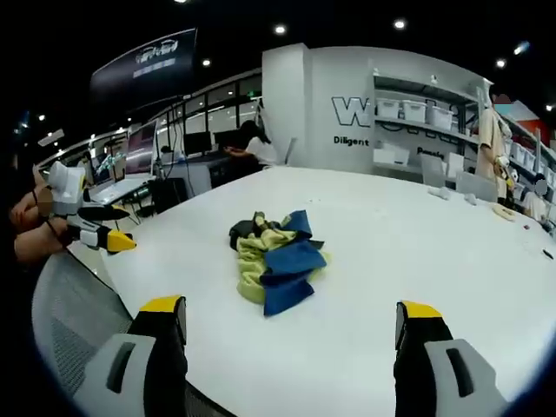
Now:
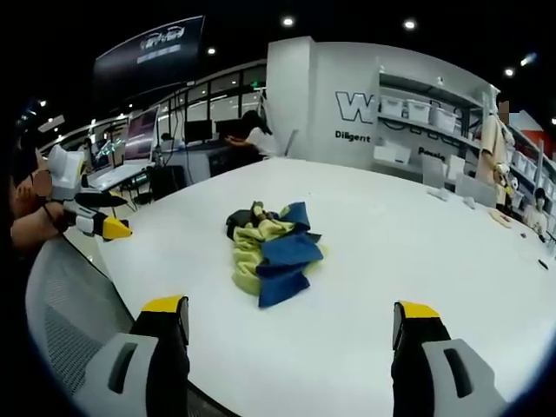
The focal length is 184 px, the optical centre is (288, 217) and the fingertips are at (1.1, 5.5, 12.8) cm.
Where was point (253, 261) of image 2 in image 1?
[256, 271]
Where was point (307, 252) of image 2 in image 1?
[310, 259]
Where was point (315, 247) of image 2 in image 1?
[318, 254]
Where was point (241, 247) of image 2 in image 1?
[244, 257]
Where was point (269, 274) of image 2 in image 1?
[273, 282]
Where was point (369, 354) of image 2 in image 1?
[372, 358]
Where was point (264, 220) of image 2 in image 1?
[266, 230]
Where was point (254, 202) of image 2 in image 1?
[256, 213]
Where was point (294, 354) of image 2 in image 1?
[299, 359]
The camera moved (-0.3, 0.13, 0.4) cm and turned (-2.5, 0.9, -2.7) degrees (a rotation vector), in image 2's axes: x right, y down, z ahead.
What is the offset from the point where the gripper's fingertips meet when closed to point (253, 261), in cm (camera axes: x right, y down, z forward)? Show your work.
Match in image 1: (256, 271)
Lens distortion: small
With the camera's turn undone = (256, 271) rotated by (2.5, -0.9, 2.7) degrees = (251, 261)
Shift in x = 251 - 253 = -2 px, too small to triangulate
Estimated depth ≈ 26.7 cm
Right of the camera ≈ -5.3 cm
Down from the camera ≈ 6.7 cm
Offset = (right, down, depth) - fingertips = (-5.3, 6.7, 26.7) - (1.1, 5.5, 12.8) = (-6.4, 1.2, 13.9) cm
Is that point where the fingertips would close? no
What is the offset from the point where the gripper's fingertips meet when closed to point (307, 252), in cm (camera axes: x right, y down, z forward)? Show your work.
Match in image 1: (310, 259)
Lens distortion: small
With the camera's turn undone = (310, 259) rotated by (2.5, -0.9, 2.7) degrees = (305, 251)
Shift in x = 305 - 307 = -2 px, too small to triangulate
Estimated depth ≈ 29.4 cm
Right of the camera = (x - centre x) · depth / focal length = (307 - 288) · 29.4 / 184 = 3.0 cm
Down from the camera = (y - centre y) · depth / focal length = (252 - 217) · 29.4 / 184 = 5.6 cm
Offset = (right, down, depth) - fingertips = (3.0, 5.6, 29.4) - (1.1, 5.5, 12.8) = (1.9, 0.1, 16.6) cm
Is that point where the fingertips would close? no
